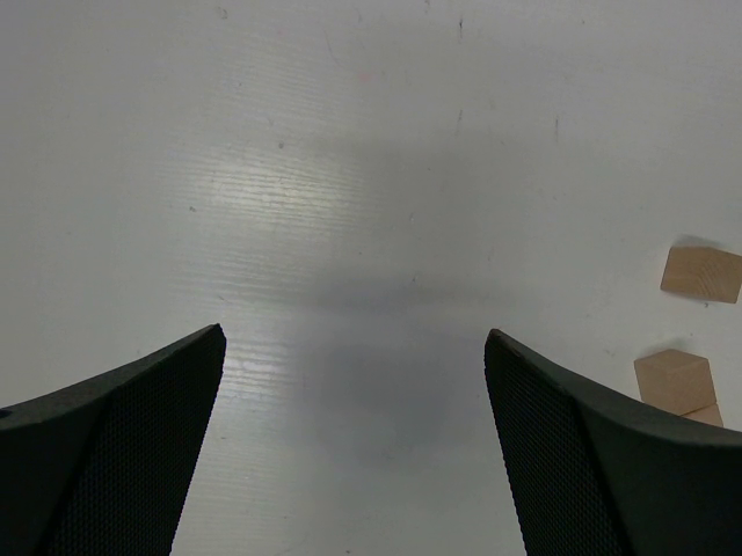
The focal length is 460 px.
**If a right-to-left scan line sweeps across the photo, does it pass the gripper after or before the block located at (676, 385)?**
after

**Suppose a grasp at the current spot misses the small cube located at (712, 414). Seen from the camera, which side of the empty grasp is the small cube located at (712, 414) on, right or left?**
right

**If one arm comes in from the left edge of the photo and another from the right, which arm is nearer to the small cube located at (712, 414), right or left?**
right

